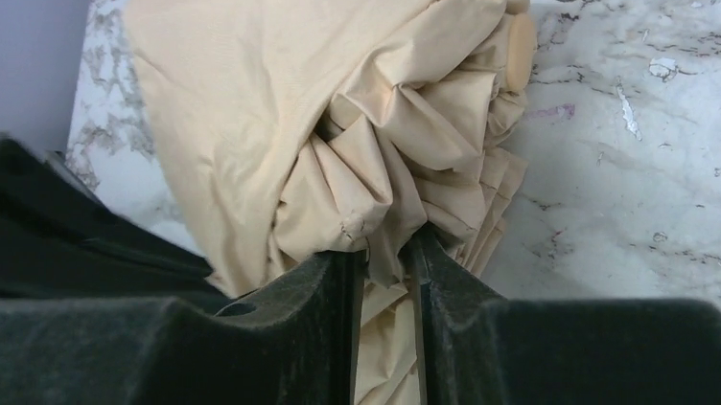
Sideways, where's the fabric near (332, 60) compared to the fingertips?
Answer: left 0.4 inches
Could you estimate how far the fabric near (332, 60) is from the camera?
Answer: 3.9 inches
